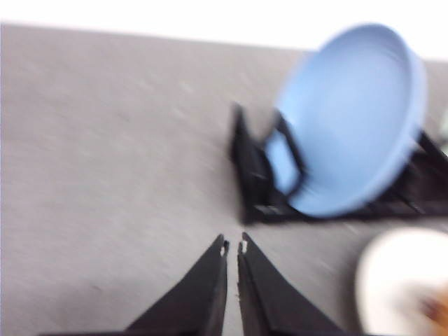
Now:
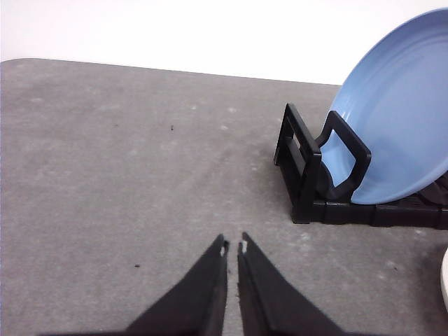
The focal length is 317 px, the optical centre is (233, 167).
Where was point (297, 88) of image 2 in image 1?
[255, 55]
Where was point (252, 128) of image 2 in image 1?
[207, 113]
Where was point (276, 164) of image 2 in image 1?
[230, 159]
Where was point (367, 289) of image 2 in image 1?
hidden
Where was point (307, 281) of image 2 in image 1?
hidden
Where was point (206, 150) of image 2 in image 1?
[161, 145]
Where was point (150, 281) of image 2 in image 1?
[111, 301]
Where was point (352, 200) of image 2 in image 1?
[293, 206]
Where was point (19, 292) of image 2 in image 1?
out of view
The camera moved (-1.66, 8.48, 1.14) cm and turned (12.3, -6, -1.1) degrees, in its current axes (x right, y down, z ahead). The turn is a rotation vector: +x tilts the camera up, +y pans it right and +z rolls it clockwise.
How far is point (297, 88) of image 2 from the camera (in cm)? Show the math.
Match in image 1: (255, 55)
Lens distortion: small
Corrected for the turn = (255, 55) rotated by (-12.3, 6, 1.1) degrees = (288, 127)
Disparity in y = 127 - 88 = 39 px
Pixels from centre = 127 - 167 = -40 px
Depth = (focal length × move down - pixels from centre × move ahead) / disparity = (317 × 8.48 - (-40) × 1.14) / 39 = (2688.16 - (-45.6)) / 39 = 2733.76 / 39 = 70.1 cm
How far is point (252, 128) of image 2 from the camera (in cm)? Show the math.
Match in image 1: (207, 113)
Lens distortion: small
Corrected for the turn = (207, 113) rotated by (-12.3, 6, 1.1) degrees = (241, 182)
Disparity in y = 182 - 128 = 54 px
Pixels from centre = 182 - 167 = 15 px
Depth = (focal length × move down - pixels from centre × move ahead) / disparity = (317 × 8.48 - 15 × 1.14) / 54 = (2688.16 - 17.1) / 54 = 2671.06 / 54 = 49.5 cm
